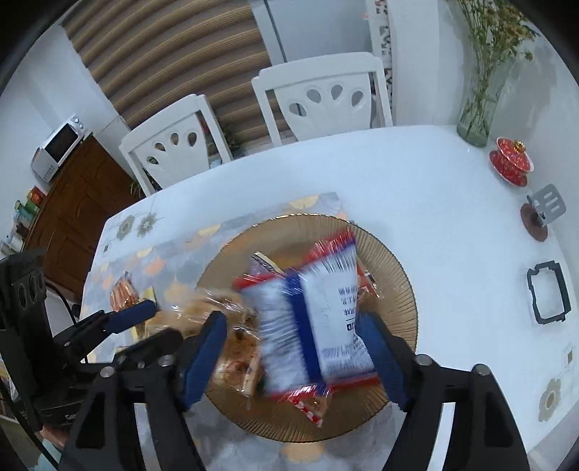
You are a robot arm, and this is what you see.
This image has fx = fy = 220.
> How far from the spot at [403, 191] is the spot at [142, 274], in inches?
Approx. 21.5 inches
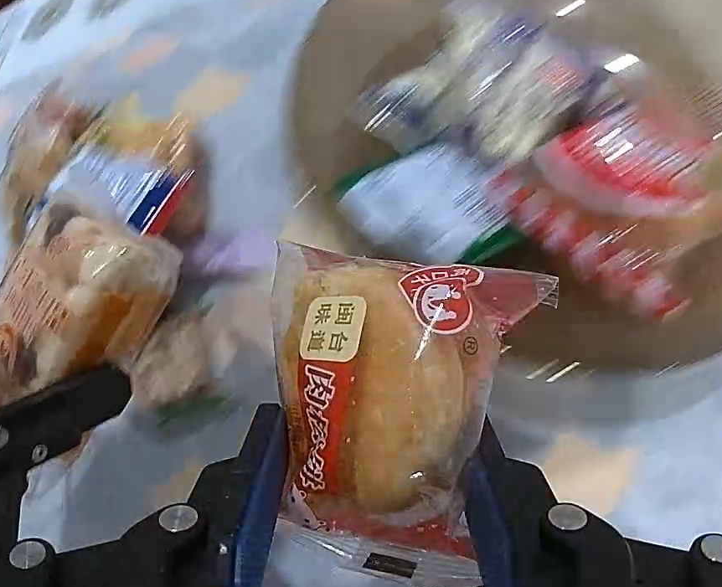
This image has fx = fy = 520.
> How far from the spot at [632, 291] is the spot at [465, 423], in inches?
Approx. 4.8 inches
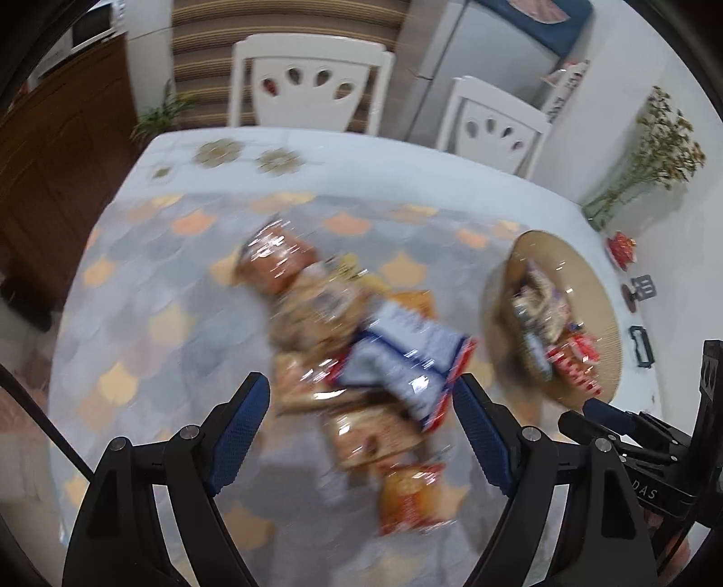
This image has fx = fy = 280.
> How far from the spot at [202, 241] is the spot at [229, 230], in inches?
Approx. 1.4 inches
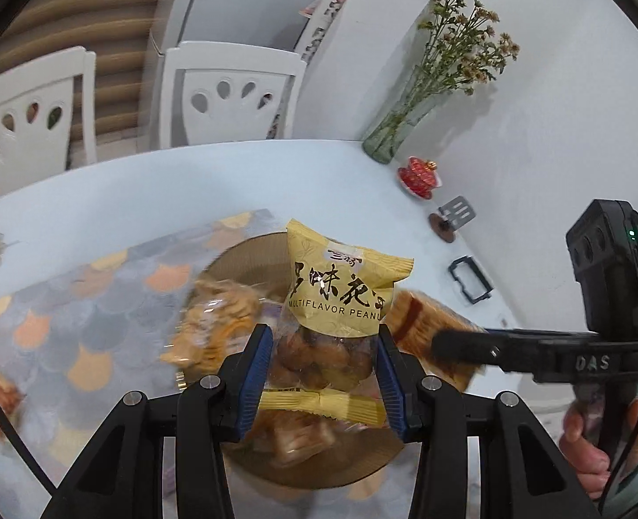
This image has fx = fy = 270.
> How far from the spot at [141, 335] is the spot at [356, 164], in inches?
Approx. 23.1 inches
